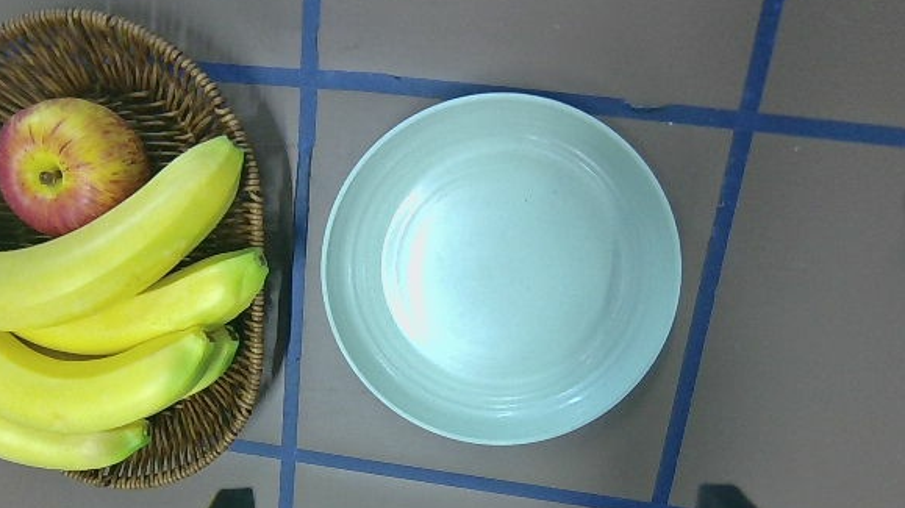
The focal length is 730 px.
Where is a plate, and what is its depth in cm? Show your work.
Pixel: (500, 263)
Endpoints: (321, 269), (680, 269)
Size in the image = 680 − 321 = 359 px
True size ≈ 19.6 cm
Depth = focal length × true size ÷ size in the image = 730 × 19.6 ÷ 359 = 39.9 cm
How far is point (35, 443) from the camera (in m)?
0.419
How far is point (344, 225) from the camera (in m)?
0.408
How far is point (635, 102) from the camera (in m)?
0.390
